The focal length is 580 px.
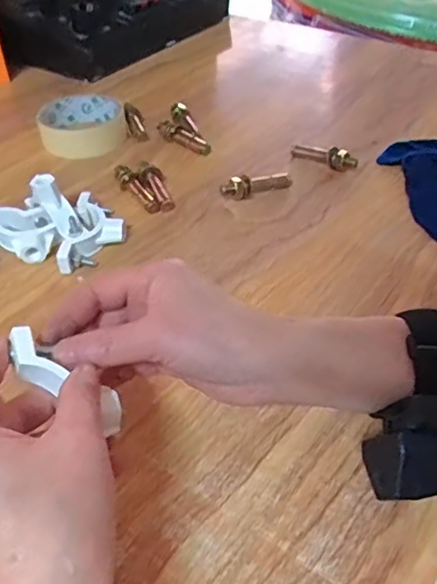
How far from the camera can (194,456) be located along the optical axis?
31.7 cm

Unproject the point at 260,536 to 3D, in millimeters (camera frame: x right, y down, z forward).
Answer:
(20, 119, 284)

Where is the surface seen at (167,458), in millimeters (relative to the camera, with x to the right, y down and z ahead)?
(-27, 90, 317)

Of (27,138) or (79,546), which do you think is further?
(27,138)

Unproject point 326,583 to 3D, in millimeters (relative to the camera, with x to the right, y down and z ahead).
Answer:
(50, 134, 267)

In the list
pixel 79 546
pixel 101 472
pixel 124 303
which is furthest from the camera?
pixel 124 303

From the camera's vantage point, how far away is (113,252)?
18.12 inches

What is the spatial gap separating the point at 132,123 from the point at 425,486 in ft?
1.538

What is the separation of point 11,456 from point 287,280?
258 millimetres

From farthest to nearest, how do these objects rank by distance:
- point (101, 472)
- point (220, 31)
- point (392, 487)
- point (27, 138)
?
point (220, 31) → point (27, 138) → point (392, 487) → point (101, 472)

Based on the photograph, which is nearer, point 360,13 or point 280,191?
point 280,191

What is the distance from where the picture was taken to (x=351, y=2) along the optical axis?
36.00 inches

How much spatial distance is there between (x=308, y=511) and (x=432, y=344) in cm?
10.5

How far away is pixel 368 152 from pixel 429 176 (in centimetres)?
10.0

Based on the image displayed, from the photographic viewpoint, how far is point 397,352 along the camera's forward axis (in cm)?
28.8

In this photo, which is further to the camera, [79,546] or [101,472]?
[101,472]

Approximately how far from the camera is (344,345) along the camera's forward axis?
0.950 ft

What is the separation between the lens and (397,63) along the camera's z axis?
753mm

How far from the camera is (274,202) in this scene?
50.1cm

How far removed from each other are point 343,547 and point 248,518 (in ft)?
0.155

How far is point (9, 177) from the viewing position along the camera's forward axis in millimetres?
556

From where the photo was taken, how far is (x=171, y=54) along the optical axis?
2.632 feet

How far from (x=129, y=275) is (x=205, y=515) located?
127 mm
